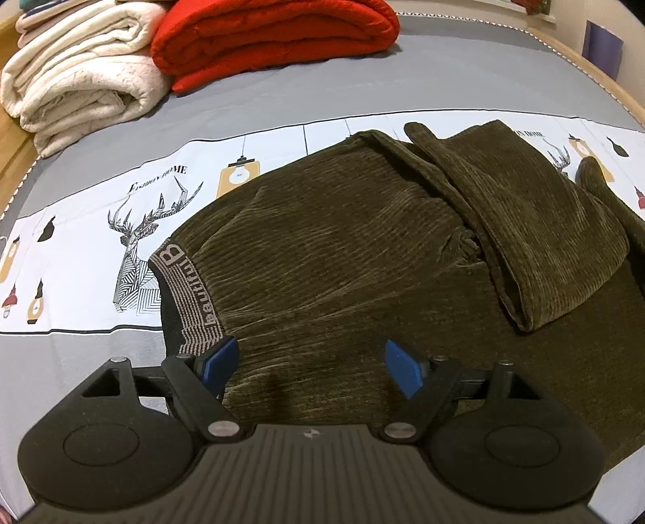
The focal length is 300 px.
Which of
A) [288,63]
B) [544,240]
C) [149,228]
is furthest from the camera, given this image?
[288,63]

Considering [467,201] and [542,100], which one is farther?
[542,100]

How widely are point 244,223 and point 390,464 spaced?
0.968 feet

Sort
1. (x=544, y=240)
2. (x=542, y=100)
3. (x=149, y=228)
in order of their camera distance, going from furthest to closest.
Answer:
1. (x=542, y=100)
2. (x=149, y=228)
3. (x=544, y=240)

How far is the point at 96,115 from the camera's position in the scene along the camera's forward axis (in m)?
0.573

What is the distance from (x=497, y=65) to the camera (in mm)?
542

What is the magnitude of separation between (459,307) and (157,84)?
77.0 centimetres

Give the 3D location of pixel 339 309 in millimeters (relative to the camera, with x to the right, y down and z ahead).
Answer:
(20, 32, 245)

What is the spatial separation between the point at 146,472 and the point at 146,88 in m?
0.766

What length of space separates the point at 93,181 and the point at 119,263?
0.290m

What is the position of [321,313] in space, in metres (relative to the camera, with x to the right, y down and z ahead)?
(0.005, 0.036, 0.244)

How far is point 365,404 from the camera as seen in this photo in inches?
8.45

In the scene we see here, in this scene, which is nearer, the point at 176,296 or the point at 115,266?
the point at 176,296

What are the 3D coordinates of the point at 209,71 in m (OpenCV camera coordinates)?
(-0.256, -0.478, 0.581)

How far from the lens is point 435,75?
1.679ft

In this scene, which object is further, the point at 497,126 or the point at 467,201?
the point at 497,126

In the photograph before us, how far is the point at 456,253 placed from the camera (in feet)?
0.856

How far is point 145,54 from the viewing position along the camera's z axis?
516 millimetres

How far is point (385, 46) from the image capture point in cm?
56.7

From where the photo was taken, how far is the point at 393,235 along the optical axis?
28.8cm

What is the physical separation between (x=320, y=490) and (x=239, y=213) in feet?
1.036

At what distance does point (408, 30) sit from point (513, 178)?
2.559ft

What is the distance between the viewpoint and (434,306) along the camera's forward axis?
239 millimetres
